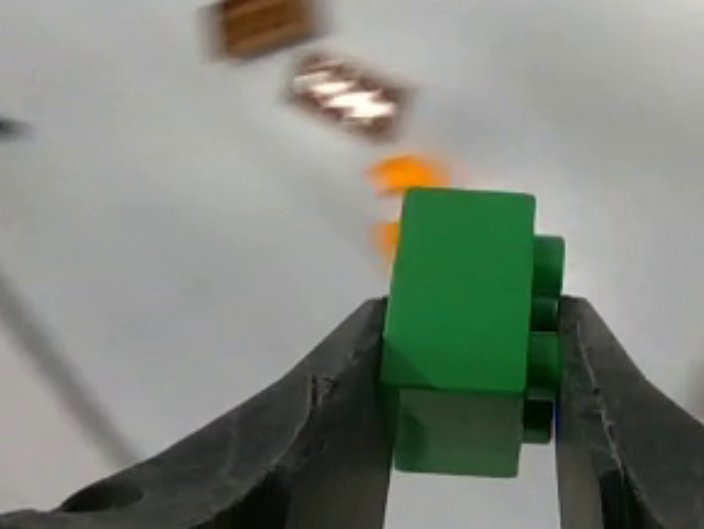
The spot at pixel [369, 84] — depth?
Along the camera's viewing axis, the spot at pixel [369, 84] is 512 millimeters out.

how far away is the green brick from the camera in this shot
The range from the camera to the green brick is 131 millimeters.

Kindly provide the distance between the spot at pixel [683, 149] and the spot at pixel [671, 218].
Taking depth into account, the spot at pixel [683, 149] and the spot at pixel [671, 218] are 31 millimeters apart.

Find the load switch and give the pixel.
I don't see the load switch anywhere in the frame.

